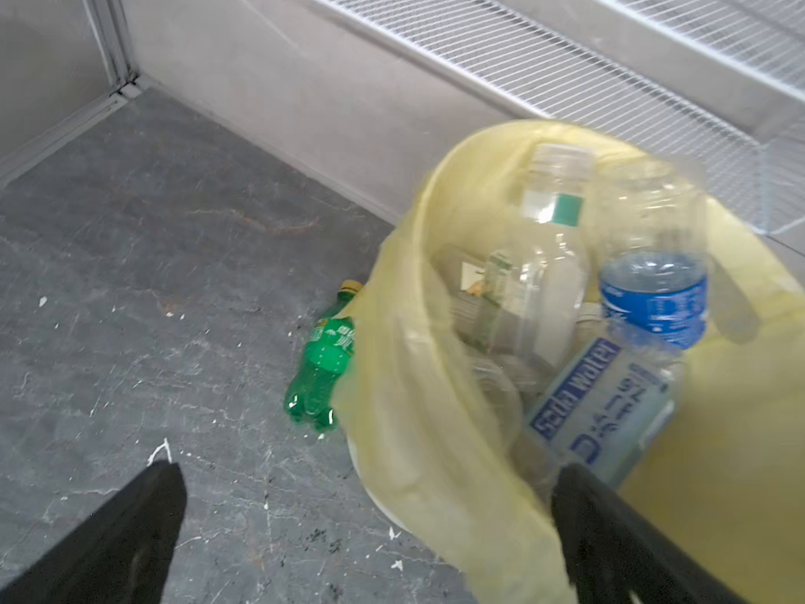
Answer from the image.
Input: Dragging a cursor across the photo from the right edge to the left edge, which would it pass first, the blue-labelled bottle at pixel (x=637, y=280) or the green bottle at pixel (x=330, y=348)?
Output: the blue-labelled bottle
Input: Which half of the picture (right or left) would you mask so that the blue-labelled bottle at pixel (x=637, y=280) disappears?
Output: right
